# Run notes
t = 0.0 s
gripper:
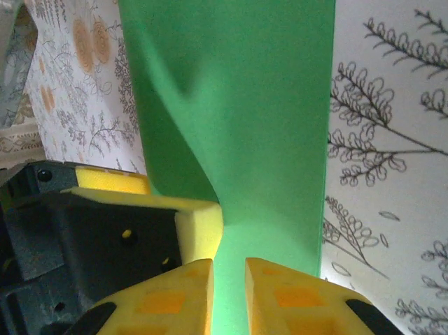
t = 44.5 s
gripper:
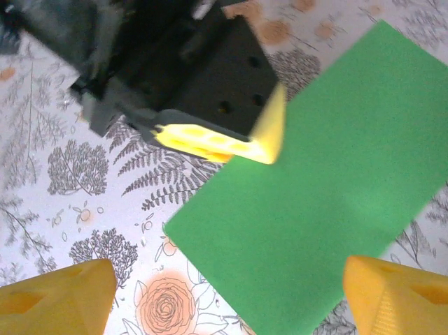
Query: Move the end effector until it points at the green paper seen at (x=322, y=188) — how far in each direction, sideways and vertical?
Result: Right 48 mm, up 3 mm
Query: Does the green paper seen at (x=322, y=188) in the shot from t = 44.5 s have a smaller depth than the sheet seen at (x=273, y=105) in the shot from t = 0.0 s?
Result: No
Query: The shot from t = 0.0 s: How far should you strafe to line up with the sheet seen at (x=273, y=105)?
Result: Right 15 mm
